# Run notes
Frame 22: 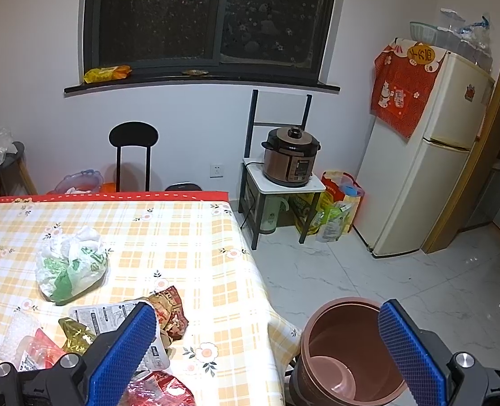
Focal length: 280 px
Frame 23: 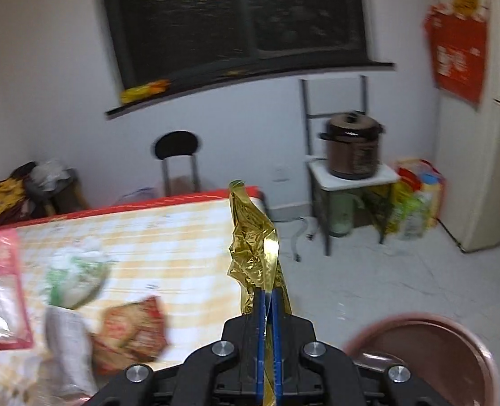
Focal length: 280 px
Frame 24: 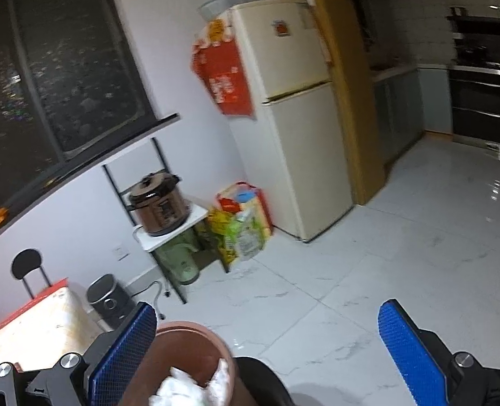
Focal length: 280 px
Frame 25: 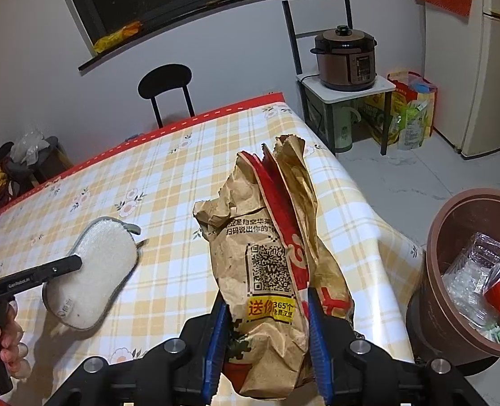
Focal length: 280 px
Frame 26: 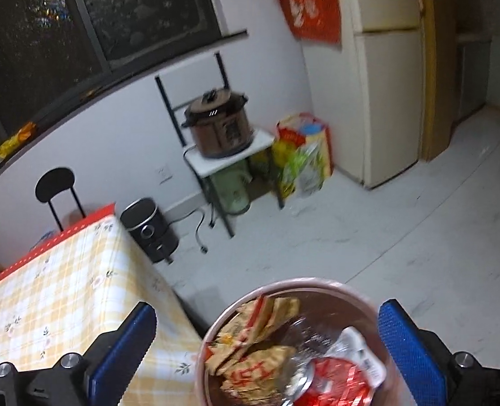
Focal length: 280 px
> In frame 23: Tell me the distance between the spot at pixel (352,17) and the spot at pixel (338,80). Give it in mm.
439 mm
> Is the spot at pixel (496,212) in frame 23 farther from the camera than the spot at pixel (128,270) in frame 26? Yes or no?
yes
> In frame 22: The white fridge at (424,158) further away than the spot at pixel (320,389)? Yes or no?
yes
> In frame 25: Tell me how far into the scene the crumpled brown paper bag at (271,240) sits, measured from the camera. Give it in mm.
111 mm
